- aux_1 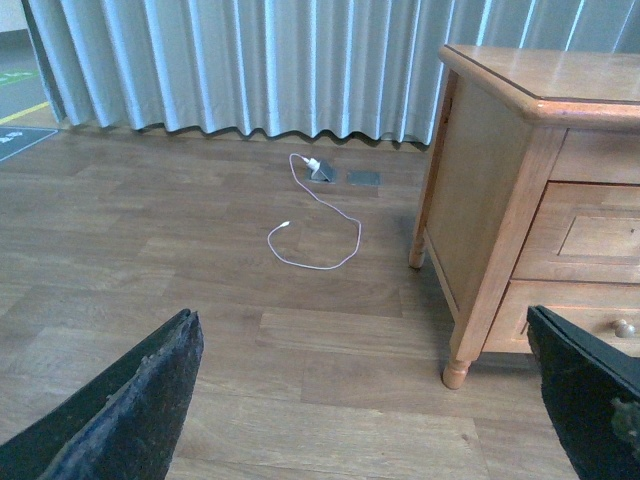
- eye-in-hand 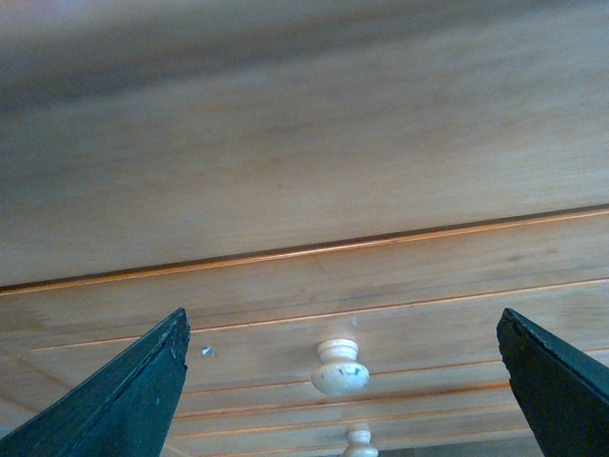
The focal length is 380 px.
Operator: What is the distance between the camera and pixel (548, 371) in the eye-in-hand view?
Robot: I'd say 8.0 cm.
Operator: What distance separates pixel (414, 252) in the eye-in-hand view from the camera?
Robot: About 11.8 cm from the camera.
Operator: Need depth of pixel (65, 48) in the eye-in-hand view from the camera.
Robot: 6.5 cm.
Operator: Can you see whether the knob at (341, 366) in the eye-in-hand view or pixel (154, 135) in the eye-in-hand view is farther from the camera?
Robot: The knob at (341, 366) in the eye-in-hand view is the farther one.
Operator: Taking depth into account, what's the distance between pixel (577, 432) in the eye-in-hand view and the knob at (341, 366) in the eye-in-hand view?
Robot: Best guess: 9.3 cm.
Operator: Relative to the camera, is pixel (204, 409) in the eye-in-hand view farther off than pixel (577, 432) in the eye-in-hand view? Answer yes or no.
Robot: Yes.
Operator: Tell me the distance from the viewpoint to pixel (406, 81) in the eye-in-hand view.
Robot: Around 7.3 cm.
